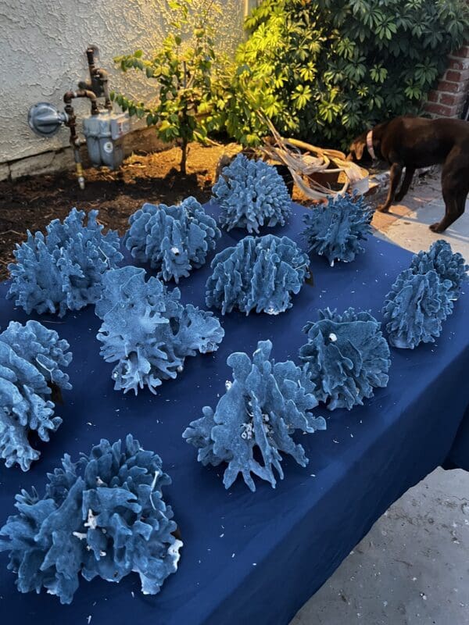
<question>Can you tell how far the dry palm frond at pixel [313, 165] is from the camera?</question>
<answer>2.94 m</answer>
